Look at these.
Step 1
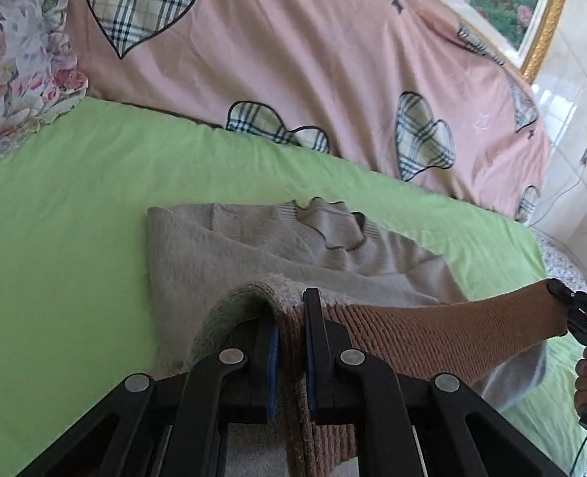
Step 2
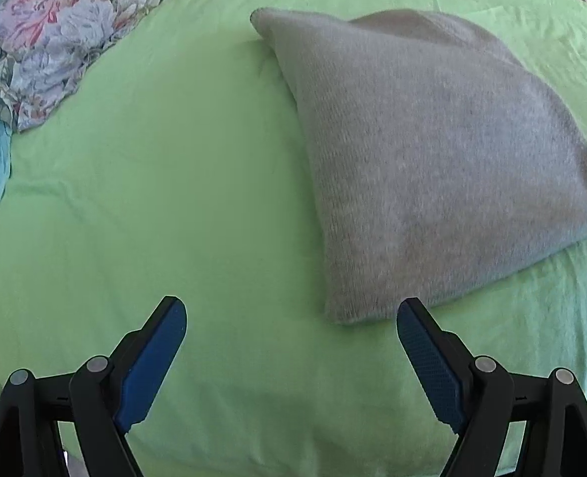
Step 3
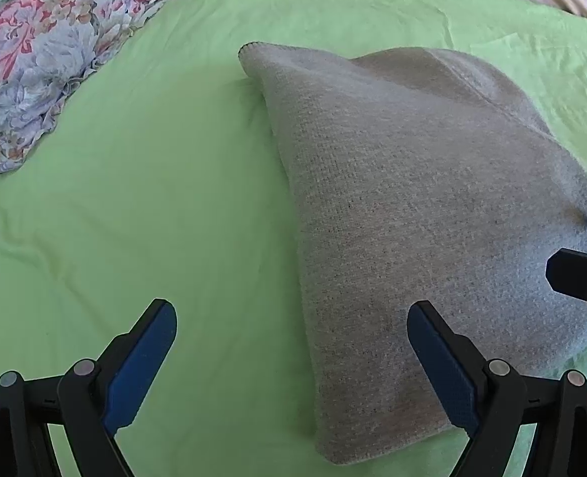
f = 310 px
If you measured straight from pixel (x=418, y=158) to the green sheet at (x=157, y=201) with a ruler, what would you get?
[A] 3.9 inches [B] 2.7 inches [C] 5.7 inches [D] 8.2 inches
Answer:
D
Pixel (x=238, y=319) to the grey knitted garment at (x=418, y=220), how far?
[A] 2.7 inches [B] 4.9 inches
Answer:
B
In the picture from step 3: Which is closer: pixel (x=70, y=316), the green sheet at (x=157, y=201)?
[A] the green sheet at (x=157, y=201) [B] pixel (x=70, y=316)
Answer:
B
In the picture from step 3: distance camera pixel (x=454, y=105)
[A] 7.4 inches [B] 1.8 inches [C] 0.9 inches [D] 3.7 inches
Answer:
A
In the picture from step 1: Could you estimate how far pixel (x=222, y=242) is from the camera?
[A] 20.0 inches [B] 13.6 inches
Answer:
B
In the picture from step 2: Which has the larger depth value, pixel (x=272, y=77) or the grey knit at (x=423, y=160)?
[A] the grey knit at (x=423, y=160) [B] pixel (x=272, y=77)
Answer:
B
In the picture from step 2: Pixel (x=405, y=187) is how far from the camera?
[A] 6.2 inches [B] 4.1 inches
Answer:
A
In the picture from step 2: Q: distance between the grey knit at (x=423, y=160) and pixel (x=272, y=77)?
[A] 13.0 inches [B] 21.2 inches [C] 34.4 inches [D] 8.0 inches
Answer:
D
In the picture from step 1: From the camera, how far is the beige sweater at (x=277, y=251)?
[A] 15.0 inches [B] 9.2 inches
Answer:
A
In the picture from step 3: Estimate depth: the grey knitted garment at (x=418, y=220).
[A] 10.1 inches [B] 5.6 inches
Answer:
B
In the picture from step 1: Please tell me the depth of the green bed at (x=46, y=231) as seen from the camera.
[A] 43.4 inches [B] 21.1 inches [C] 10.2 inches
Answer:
C
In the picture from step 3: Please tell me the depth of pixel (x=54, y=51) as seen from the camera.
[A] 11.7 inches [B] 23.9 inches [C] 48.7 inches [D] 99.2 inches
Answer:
A
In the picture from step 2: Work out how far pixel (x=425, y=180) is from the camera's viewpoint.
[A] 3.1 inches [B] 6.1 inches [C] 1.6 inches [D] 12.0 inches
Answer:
B
